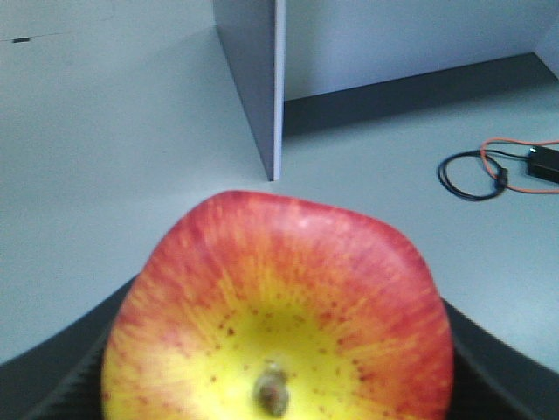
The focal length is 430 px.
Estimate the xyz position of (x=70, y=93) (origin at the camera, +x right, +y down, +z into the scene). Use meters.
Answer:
(-0.712, -0.353, 1.485)

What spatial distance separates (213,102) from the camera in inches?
58.21

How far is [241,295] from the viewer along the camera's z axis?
0.080 metres

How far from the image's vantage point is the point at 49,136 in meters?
1.381

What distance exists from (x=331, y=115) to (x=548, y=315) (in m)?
0.855

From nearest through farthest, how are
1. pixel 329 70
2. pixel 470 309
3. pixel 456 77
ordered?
pixel 470 309, pixel 329 70, pixel 456 77

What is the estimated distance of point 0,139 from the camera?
1.370 meters

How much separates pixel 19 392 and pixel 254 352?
3.7 centimetres

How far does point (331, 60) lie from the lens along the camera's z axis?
1.408 m

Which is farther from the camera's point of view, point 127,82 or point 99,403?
point 127,82

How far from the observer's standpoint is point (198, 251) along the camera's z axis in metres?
0.082

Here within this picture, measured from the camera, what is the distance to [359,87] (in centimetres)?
154.6

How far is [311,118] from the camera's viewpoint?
4.775ft

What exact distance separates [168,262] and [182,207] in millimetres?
1197

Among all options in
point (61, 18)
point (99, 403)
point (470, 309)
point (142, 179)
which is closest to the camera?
point (99, 403)

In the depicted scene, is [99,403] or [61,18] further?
[61,18]

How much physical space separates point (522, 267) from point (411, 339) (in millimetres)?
1293

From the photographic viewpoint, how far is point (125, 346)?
7.6cm

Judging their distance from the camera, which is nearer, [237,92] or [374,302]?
[374,302]

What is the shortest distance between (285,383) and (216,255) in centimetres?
2.6

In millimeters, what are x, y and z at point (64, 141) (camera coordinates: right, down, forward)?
(-677, -174, 1371)

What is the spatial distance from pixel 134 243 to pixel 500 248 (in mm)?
1018

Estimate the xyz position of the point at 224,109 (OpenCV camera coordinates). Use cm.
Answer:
(-18.2, -29.4, 146.2)
